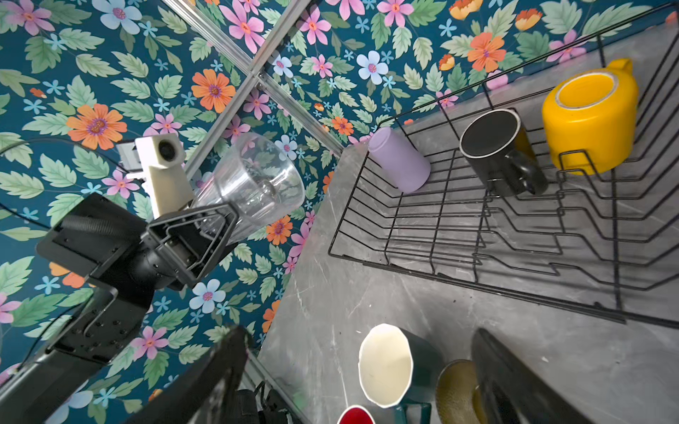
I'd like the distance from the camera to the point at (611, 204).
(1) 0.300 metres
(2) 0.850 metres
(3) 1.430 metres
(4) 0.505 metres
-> 1
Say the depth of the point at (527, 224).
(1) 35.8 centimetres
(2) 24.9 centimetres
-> 1
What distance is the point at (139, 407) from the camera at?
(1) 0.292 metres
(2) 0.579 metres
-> 2
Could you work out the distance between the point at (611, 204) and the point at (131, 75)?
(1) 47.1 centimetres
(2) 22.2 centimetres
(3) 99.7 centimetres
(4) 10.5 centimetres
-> 3
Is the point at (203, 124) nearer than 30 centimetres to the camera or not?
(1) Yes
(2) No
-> 2
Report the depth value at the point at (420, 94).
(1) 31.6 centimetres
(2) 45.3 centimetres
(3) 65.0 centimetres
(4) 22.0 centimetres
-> 3
